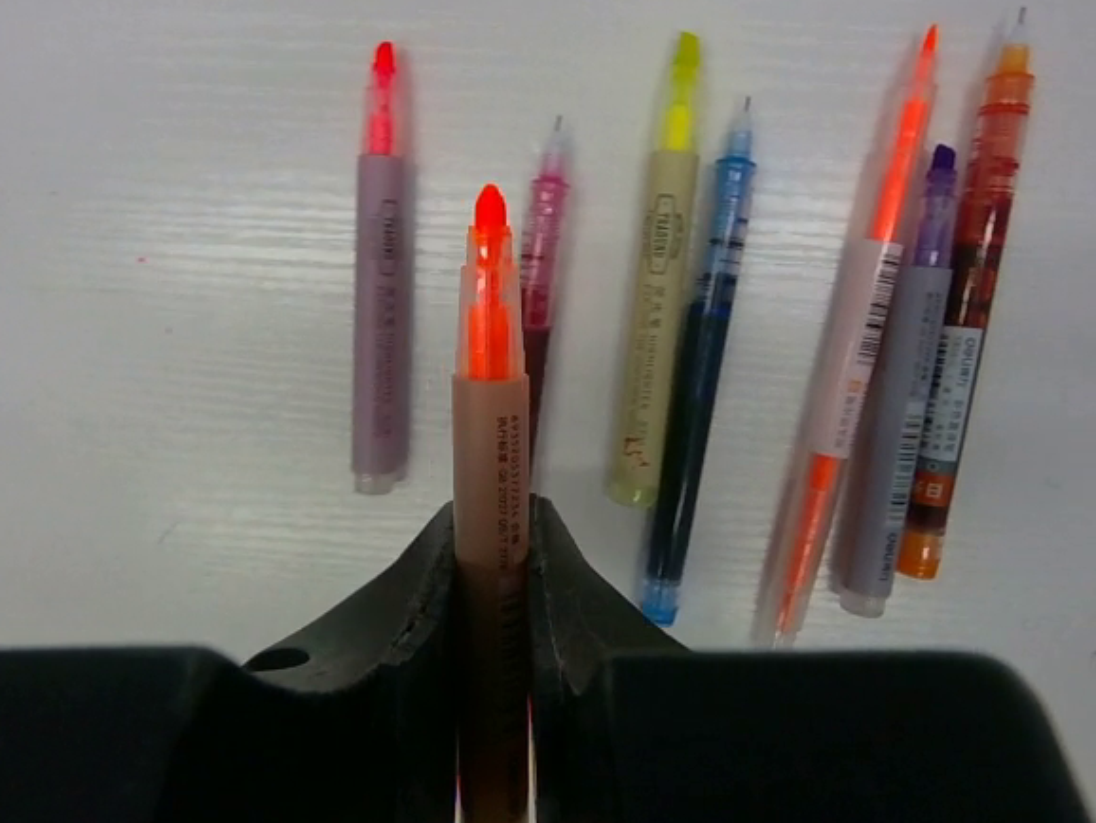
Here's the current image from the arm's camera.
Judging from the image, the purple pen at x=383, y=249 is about 0.107 m long.
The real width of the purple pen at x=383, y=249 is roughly 0.013 m.
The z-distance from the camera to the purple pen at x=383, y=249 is 0.175 m.
